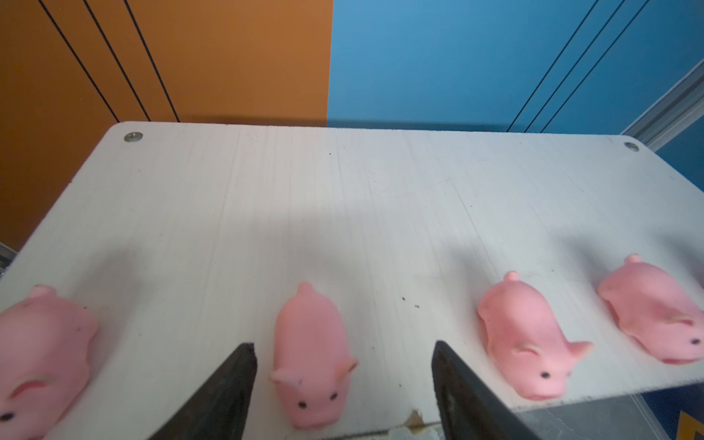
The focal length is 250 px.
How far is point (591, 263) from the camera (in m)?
0.16
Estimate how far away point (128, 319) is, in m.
0.12
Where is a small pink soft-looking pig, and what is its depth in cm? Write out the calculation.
Location: (534, 356)
Edges: (499, 369), (553, 313)
Size in pixels = √((553 - 499)² + (369 - 313)²) = 78 px
Physical size ≈ 3.5 cm
Depth = focal length × physical size / size in pixels = 250 × 3.5 / 78 = 11.2 cm
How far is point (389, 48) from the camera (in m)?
0.30
